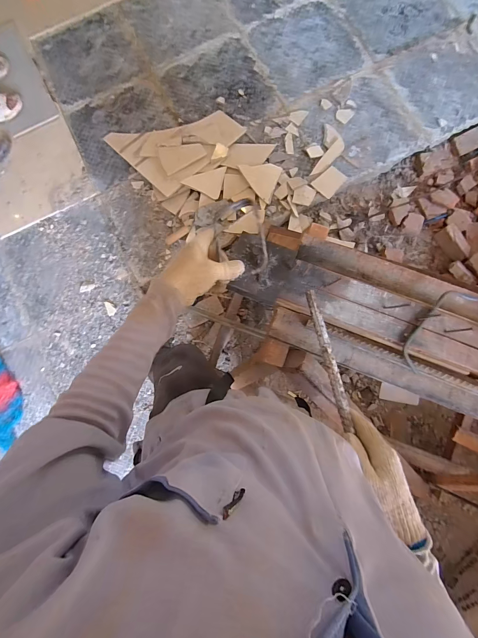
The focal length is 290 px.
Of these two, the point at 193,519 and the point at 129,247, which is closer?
the point at 193,519

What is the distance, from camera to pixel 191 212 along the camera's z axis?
1.318 metres

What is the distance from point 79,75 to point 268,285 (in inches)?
66.09

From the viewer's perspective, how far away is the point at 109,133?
1414 mm

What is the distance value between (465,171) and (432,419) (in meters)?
1.133

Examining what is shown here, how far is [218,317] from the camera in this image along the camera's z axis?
117.2 cm

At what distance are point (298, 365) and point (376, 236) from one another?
1079 mm

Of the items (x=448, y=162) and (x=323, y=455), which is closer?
(x=323, y=455)

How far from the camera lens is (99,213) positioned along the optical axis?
138.5cm

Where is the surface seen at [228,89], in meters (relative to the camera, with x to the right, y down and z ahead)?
(-0.049, -1.104, 1.407)

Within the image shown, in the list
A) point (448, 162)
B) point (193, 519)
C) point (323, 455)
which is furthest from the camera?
point (448, 162)

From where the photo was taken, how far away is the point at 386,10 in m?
1.404

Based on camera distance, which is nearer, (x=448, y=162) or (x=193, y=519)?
(x=193, y=519)

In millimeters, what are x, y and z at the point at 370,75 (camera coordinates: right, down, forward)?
(619, -1146, 1374)

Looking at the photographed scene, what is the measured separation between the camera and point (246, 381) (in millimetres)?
800

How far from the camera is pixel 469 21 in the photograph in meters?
1.399

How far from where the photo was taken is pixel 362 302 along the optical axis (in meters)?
0.490

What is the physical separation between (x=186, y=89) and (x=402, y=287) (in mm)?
1465

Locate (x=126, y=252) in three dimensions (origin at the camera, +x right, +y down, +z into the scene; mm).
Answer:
(-509, -298, 1315)

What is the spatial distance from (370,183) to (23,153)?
1629 mm

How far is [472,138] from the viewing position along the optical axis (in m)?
1.345

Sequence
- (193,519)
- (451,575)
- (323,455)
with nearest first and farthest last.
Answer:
1. (193,519)
2. (323,455)
3. (451,575)

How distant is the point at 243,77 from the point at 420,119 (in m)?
0.849
